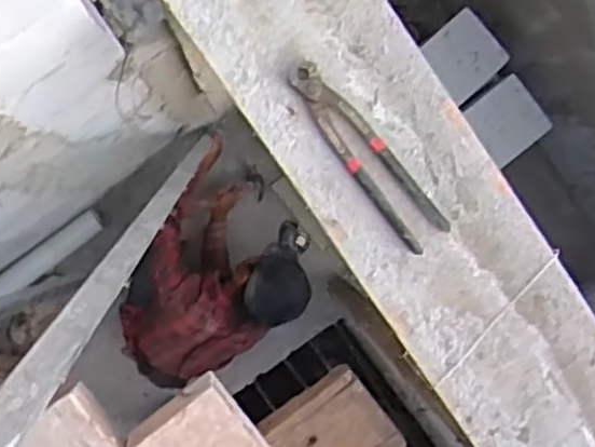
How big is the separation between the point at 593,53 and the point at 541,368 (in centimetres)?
138.0

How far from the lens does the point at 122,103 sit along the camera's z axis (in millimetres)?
1275

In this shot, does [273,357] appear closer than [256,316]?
No

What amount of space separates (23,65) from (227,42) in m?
0.236

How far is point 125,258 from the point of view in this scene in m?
0.991

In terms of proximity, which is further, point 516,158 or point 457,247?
point 516,158

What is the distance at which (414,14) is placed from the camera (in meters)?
2.231

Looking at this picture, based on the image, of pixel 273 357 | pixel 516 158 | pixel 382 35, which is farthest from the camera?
pixel 273 357

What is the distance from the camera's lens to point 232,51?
29.57 inches

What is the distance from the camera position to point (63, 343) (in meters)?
0.724

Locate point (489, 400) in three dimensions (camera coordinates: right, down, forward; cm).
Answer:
(20.1, 18.4, 79.4)

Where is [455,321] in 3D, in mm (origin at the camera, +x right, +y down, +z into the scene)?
(162, 100, 782)

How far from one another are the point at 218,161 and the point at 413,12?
0.766m

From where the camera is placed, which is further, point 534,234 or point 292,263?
point 292,263

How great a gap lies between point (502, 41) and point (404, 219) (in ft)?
4.951

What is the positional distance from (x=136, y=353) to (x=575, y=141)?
1.510 meters

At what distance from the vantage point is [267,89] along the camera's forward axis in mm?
753

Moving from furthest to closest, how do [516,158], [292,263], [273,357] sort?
[273,357] > [516,158] > [292,263]

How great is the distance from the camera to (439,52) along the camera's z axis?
2.191m

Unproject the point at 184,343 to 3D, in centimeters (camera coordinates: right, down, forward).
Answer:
(-31.9, 34.1, 217.0)

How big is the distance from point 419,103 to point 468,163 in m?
0.078

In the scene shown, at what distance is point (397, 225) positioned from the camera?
769 millimetres

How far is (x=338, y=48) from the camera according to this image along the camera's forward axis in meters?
0.755
